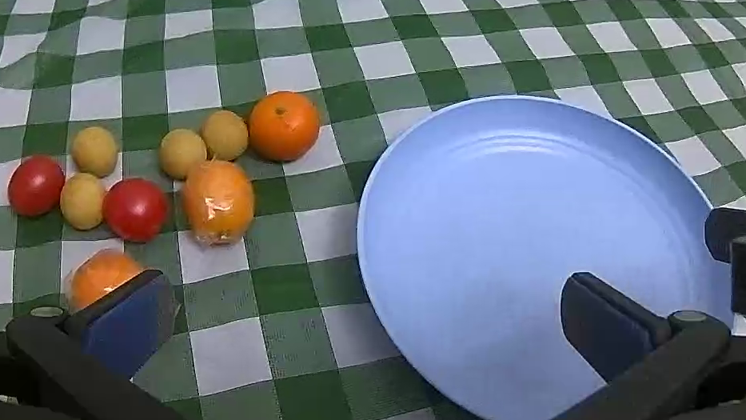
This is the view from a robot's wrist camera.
Operator: If something is placed just left of the red fruit near (137, 207) in the picture, is it on the side of the red fruit near (137, 207) that faces the small orange near (283, 121)?
Robot: No
Operator: If motion from the red fruit near (137, 207)'s position to the small orange near (283, 121)'s position continued one more equal step, would it end up to the right or left of the small orange near (283, 121)?
Robot: Right
Operator: Swinging the camera left or right would put the blue plate near (492, 200) closer to the centre of view. Which is it?
Robot: Right
Operator: Which of the red fruit near (137, 207) or the small orange near (283, 121) would a wiper moving upward from the image's bottom border reach sooner?
Robot: The red fruit
Operator: In a left-right mirrored copy of this photo, which side shows the blue plate near (492, 200), right or left?
Robot: Left
